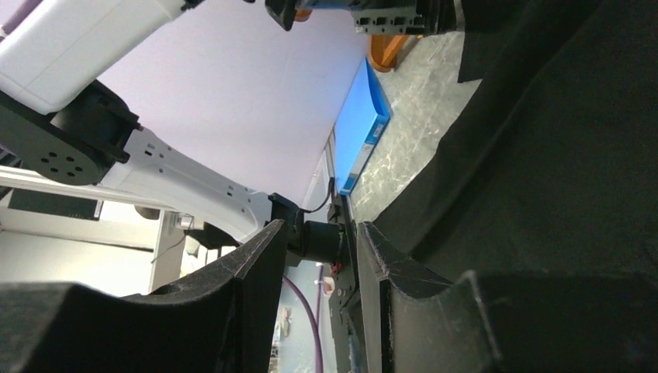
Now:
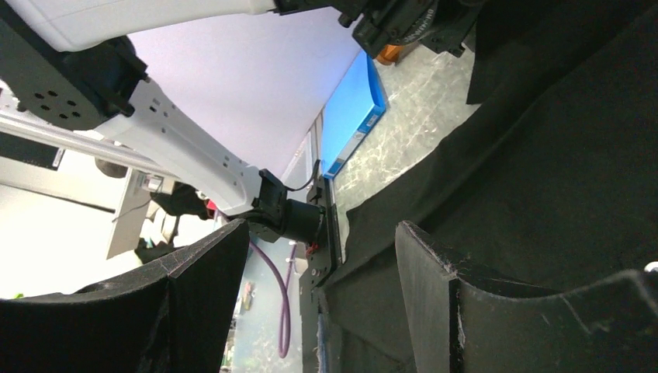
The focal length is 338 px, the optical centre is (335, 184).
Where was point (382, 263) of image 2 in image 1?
hidden
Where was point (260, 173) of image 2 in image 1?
[269, 198]
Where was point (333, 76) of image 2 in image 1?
[338, 93]
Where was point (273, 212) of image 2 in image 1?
[290, 234]
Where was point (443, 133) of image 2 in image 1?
[444, 132]
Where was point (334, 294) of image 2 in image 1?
[357, 315]
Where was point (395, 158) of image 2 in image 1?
[403, 165]
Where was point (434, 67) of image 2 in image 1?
[430, 67]
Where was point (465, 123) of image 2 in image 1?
[459, 117]
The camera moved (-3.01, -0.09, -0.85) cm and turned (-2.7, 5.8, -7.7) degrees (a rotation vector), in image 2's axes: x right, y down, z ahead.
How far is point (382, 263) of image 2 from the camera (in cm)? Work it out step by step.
In image 1: hidden, so can't triangulate
Depth by eye ≈ 36.3 cm
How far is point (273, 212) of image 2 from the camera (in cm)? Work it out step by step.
In image 1: (290, 234)
Lens distortion: small
With the camera's turn undone = (290, 234) rotated by (2.7, -5.8, 7.7) degrees = (250, 210)
Parallax in x = 250 - 273 = -23 px
Pixels from centre = 250 - 335 = -85 px
Depth = (focal length · move right - pixels from centre · move ahead) / parallax = (338 · (-3.01) - (-85) · (-0.85)) / (-23) = (-1017.38 - 72.25) / (-23) = -1089.63 / (-23) = 47.4 cm
